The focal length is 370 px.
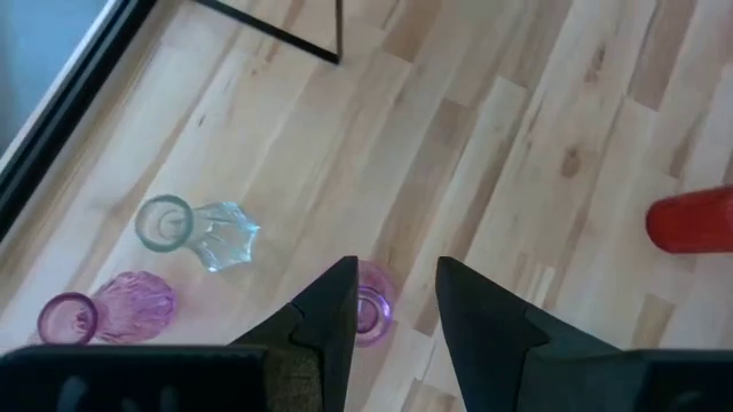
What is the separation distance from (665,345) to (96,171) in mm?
586

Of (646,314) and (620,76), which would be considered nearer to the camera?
(646,314)

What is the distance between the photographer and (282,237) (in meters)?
0.361

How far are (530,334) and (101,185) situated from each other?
1.363 ft

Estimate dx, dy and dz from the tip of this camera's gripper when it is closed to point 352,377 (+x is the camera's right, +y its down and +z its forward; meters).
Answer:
(-0.026, 0.137, 0.234)

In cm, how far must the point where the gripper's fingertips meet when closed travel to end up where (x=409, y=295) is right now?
25.8

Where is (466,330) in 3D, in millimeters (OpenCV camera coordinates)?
(22, 27, 84)

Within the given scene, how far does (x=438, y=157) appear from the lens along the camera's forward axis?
381 mm

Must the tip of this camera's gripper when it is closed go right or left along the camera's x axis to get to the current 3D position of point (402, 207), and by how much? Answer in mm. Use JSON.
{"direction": "right", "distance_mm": 24}

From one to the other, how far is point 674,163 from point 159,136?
1.764ft

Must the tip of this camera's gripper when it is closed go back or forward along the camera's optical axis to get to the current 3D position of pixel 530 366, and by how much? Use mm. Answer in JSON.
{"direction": "back", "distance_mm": 51}

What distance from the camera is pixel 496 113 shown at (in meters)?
0.392

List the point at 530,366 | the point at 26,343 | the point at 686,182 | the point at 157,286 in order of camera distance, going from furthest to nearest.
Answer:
the point at 686,182, the point at 26,343, the point at 157,286, the point at 530,366

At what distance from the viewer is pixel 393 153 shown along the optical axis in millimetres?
379

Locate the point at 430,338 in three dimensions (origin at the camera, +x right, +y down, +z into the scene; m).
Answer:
(0.058, 0.123, 0.353)

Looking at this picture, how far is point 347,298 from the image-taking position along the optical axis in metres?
0.080

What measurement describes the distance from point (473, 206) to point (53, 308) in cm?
34.6

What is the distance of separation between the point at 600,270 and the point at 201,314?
15.49 inches

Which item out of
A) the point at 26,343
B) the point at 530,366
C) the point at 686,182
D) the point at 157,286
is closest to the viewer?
the point at 530,366

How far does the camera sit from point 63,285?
0.343 metres

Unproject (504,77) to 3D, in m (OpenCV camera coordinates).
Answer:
(0.147, -0.143, 0.399)

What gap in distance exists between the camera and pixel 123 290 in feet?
0.948

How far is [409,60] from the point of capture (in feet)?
1.300

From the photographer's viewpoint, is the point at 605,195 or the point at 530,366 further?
the point at 605,195

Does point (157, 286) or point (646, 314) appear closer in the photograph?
point (157, 286)

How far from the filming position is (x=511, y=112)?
0.393 meters

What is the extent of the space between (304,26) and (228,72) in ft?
0.309
